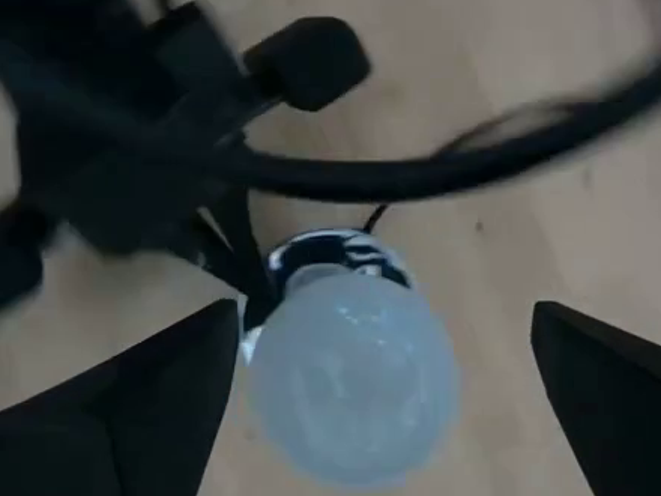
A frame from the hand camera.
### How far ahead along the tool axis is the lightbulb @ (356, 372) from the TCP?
0.007 m

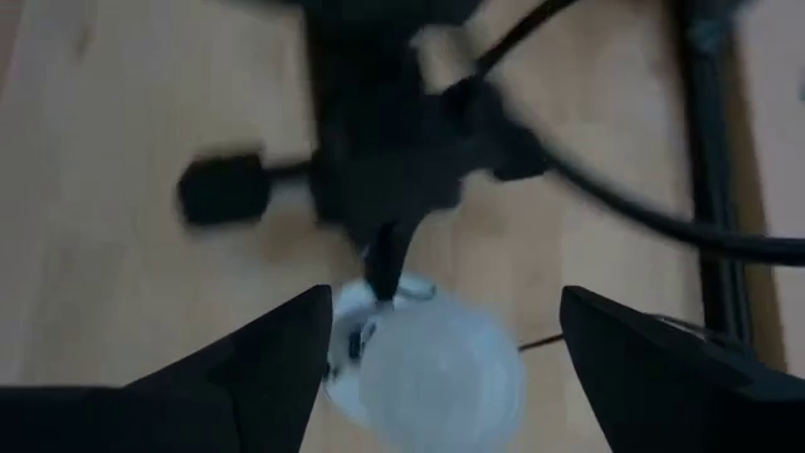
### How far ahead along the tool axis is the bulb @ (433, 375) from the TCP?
0.011 m

